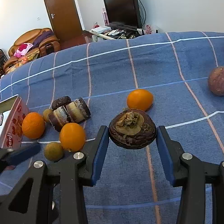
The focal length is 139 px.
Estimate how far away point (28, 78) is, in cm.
28.9
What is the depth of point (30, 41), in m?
2.65
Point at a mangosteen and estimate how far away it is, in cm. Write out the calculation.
Position in the image: (132, 131)
Endpoints: (115, 144), (149, 116)
Span in pixels = √((149 − 115)² + (144 − 116)²) = 44 px
True span ≈ 3.6 cm
Distance = focal length × true span / span in pixels = 139 × 3.6 / 44 = 11.4 cm
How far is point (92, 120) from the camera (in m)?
0.21
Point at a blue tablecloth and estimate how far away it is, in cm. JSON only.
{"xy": [208, 149], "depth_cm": 13.8}
